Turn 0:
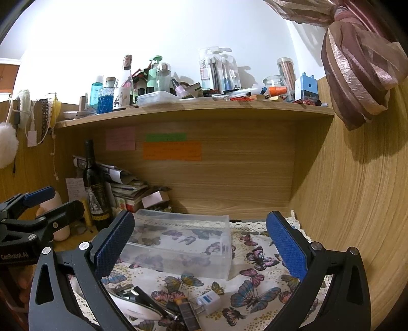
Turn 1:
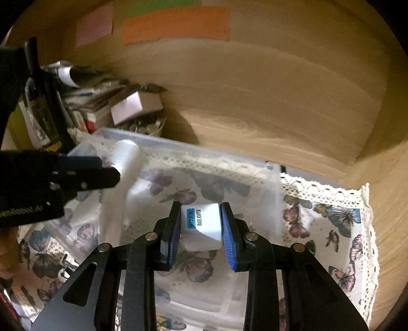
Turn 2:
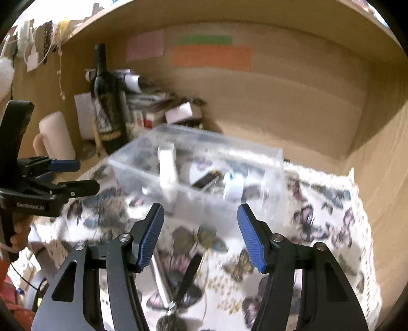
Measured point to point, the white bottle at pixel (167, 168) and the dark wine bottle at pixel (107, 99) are 21.6 centimetres apart.
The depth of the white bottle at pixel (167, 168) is 28.0 centimetres.
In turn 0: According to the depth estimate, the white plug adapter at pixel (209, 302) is 18.3 centimetres from the camera.
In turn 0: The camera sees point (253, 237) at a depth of 40.2 centimetres.
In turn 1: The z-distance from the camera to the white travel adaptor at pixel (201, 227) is 10.2 centimetres.
